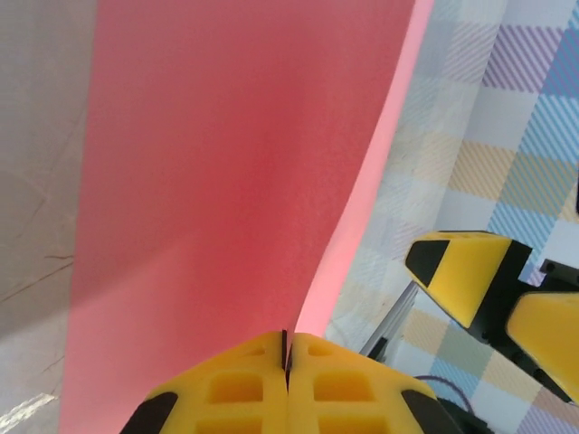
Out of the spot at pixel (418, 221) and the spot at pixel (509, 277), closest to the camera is the spot at pixel (509, 277).
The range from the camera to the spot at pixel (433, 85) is 30.3 cm.
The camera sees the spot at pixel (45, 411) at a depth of 9.2 cm.
